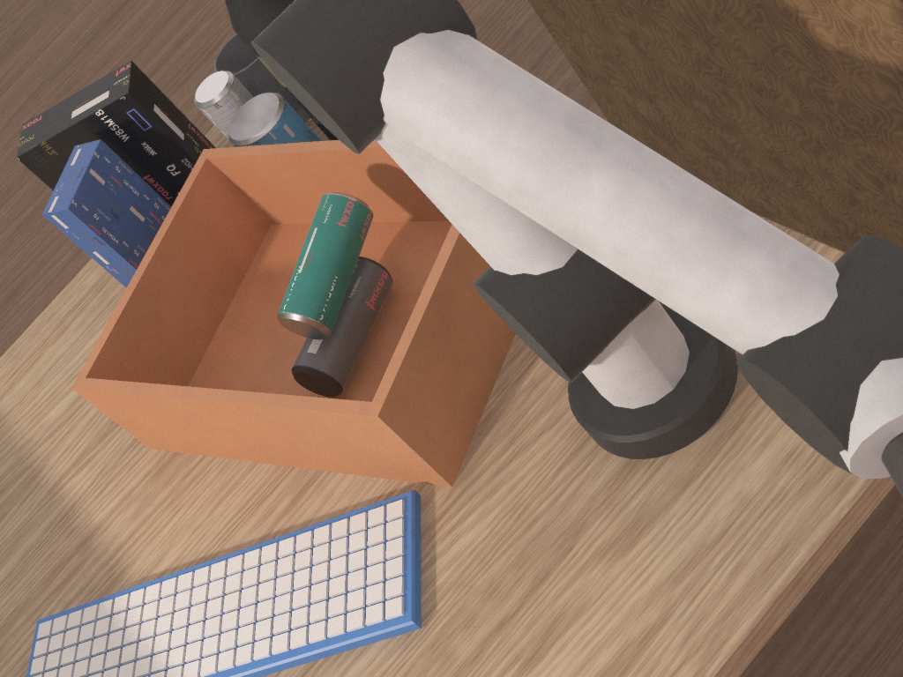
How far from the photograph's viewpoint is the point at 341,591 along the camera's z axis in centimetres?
121.6

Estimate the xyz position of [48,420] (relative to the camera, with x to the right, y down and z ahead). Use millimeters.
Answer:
(-453, 93, 1613)

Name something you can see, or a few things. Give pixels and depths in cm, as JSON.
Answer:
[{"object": "box", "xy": [106, 209], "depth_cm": 152.6}]

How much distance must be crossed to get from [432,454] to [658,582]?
236 mm

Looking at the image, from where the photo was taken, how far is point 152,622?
51.78 inches

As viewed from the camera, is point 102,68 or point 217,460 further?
point 102,68

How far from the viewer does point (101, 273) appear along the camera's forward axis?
1728 mm

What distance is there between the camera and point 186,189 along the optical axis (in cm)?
150.5

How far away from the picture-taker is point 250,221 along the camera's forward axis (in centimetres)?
157.2

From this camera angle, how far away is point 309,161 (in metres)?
1.443

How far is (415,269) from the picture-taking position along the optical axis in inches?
56.11

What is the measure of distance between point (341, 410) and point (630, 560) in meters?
0.268

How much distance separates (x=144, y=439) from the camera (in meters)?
1.467

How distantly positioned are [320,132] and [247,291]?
0.225 meters

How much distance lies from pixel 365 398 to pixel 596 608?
358mm

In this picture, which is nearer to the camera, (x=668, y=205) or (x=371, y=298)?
(x=668, y=205)

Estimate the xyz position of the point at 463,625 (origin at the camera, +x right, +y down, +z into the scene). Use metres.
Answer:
(0.010, 0.230, 1.151)

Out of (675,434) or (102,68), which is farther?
(102,68)
